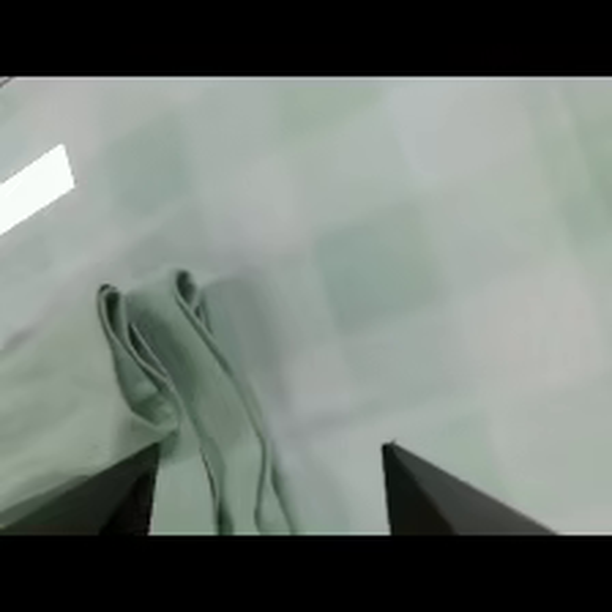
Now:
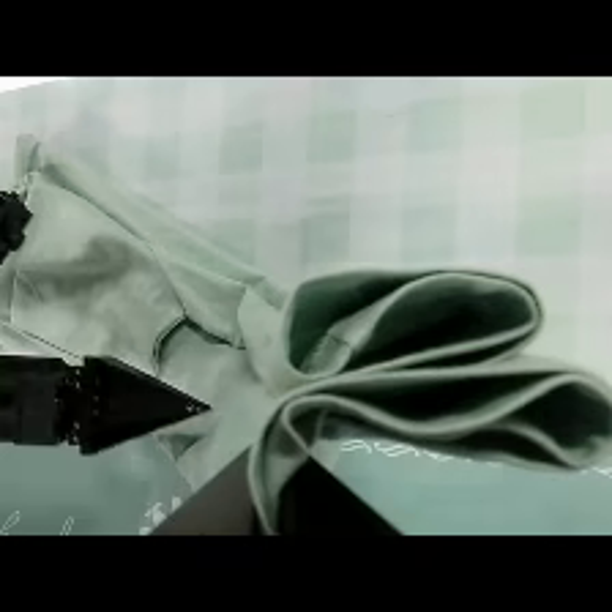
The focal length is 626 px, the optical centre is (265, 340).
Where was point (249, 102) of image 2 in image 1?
out of view
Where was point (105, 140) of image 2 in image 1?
out of view
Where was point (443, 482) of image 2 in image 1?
out of view
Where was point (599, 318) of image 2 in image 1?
out of view
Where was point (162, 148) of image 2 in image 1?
out of view
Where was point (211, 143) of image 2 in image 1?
out of view
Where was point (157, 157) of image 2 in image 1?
out of view
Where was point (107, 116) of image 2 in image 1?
out of view
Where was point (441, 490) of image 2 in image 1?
out of view
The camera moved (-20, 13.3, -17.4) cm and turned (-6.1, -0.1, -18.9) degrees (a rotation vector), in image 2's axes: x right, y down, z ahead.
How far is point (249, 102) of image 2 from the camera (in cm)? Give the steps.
Match in image 1: out of view, so can't triangulate
Depth by eye ≈ 52.1 cm
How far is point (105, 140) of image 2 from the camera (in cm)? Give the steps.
Match in image 1: out of view, so can't triangulate
Depth by eye ≈ 58.2 cm
